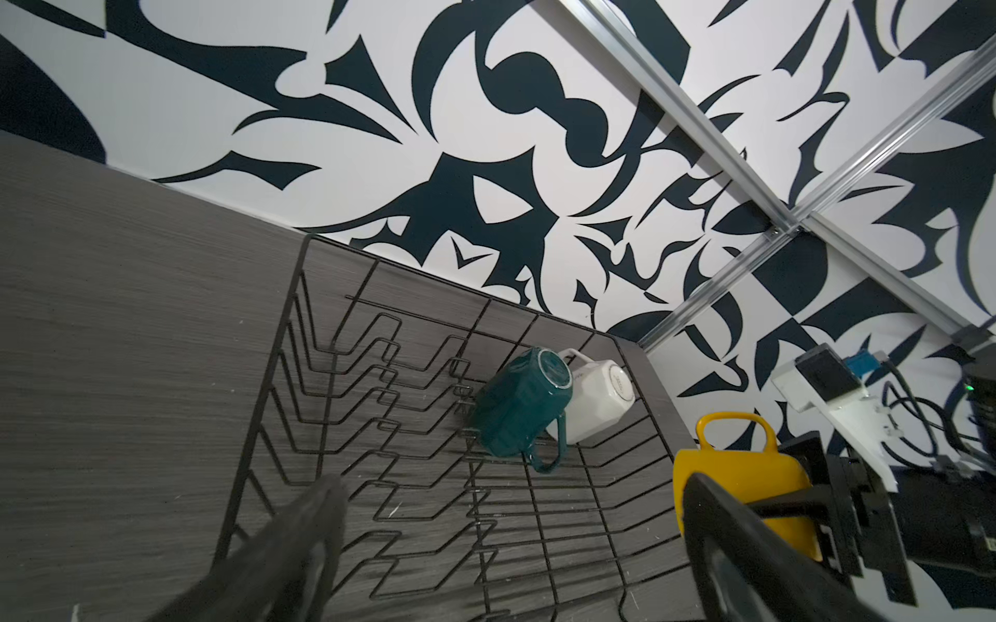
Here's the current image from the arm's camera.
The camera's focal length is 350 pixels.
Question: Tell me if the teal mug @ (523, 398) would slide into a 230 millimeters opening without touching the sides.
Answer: yes

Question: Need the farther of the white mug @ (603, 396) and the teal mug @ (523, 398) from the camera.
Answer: The white mug is further.

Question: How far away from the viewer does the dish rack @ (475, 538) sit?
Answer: Maybe 353 millimeters.

